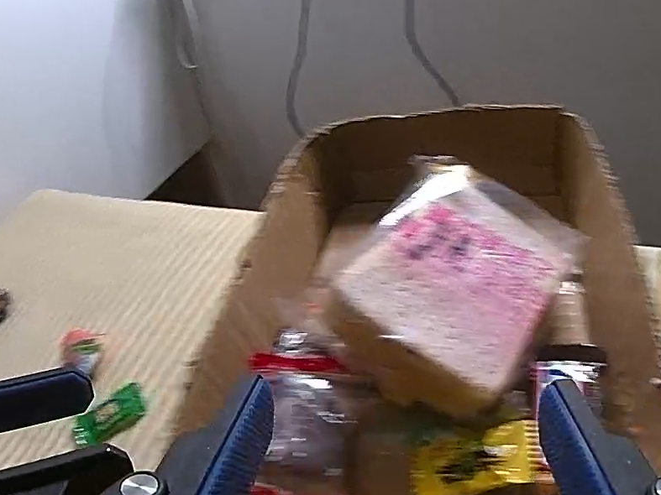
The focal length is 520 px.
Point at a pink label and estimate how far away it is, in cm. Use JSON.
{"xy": [453, 288], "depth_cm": 21.2}
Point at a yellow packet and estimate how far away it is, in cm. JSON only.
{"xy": [466, 459], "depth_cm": 18.7}
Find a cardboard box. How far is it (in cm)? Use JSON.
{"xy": [441, 123], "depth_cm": 32.2}
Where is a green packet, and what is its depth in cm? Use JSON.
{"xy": [109, 413], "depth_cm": 24.3}
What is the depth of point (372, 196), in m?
0.354
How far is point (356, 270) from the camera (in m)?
0.207
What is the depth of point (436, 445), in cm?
20.0
